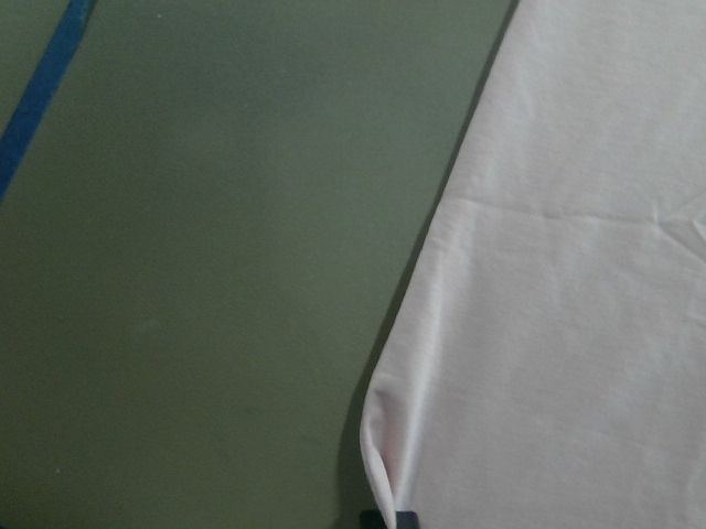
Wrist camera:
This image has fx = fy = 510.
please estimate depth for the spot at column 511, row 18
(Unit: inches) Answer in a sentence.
Looking through the camera, the spot at column 511, row 18 is about 7.0 in away.
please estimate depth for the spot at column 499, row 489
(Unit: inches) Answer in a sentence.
Looking through the camera, the spot at column 499, row 489 is about 6.2 in away.
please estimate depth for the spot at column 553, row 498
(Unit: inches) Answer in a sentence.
Looking through the camera, the spot at column 553, row 498 is about 6.2 in away.
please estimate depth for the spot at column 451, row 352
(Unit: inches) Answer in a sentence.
Looking through the camera, the spot at column 451, row 352 is about 6.4 in away.
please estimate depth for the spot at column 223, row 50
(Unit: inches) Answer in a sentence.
Looking through the camera, the spot at column 223, row 50 is about 7.0 in away.
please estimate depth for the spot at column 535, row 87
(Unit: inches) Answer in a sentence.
Looking through the camera, the spot at column 535, row 87 is about 6.9 in away.
